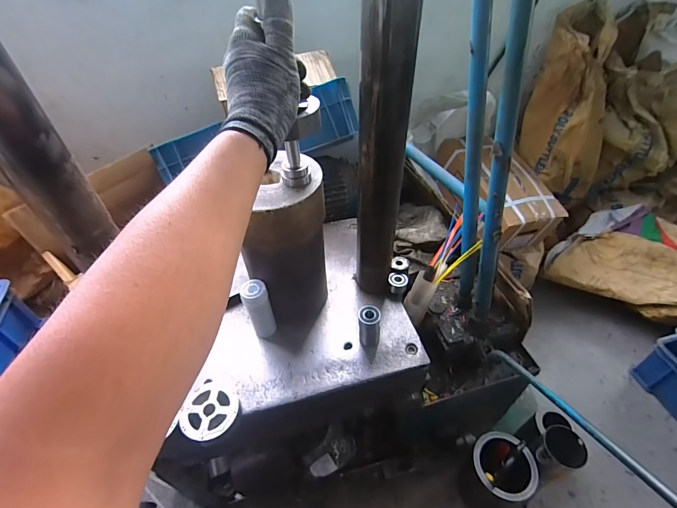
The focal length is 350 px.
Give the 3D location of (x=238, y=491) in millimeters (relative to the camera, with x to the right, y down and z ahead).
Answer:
(-228, 542, 792)

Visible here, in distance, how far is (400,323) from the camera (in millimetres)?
604

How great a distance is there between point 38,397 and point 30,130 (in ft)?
1.041

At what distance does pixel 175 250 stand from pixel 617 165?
1456 millimetres

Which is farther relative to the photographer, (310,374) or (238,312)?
(238,312)

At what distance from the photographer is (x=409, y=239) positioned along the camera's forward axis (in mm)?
826

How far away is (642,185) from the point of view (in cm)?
120.8

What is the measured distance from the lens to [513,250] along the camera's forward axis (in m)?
1.079

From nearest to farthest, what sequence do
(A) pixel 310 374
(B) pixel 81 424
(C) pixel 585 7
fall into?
1. (B) pixel 81 424
2. (A) pixel 310 374
3. (C) pixel 585 7

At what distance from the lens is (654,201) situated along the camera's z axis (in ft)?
3.969

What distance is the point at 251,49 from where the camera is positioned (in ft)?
1.040

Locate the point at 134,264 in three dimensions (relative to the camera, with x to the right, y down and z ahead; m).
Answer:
(-0.122, 0.006, 0.207)

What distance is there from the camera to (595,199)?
4.096 ft

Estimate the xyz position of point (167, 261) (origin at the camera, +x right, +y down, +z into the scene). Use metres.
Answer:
(-0.107, 0.005, 0.216)

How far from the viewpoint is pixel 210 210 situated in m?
0.252

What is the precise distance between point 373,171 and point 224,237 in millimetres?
274

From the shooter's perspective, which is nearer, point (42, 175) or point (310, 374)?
point (42, 175)

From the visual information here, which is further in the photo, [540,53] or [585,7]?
[540,53]

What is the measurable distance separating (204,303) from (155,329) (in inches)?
1.48

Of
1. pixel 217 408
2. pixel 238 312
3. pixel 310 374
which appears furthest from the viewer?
pixel 238 312

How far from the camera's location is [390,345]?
576 millimetres

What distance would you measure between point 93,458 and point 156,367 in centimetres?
4.7

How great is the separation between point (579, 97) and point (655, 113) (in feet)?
0.952
